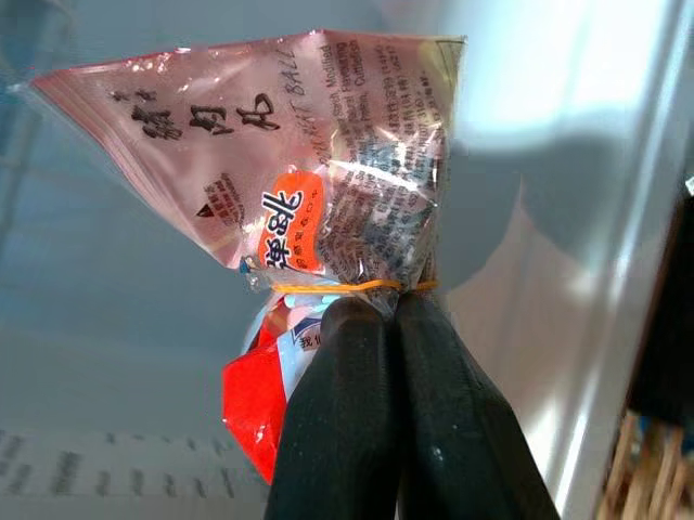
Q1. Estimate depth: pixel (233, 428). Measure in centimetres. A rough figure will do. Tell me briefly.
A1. Roughly 11 cm from the viewpoint.

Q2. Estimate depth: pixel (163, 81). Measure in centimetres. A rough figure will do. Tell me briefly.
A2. Roughly 8 cm from the viewpoint.

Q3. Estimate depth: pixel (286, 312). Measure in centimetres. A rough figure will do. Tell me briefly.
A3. Roughly 11 cm from the viewpoint.

